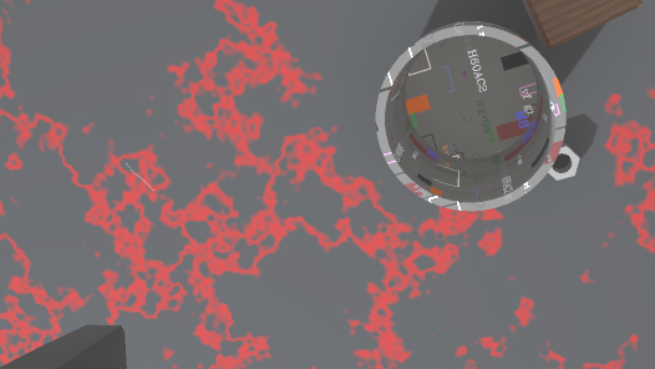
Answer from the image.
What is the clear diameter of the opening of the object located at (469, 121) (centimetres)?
approximately 5.6 centimetres
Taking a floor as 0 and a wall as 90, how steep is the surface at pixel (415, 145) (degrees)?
approximately 86°
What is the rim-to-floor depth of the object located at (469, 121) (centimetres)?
approximately 5.0 centimetres
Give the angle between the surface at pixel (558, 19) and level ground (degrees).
approximately 0°
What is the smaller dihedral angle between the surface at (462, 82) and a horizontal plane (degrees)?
approximately 0°
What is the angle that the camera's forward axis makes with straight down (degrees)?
approximately 21°
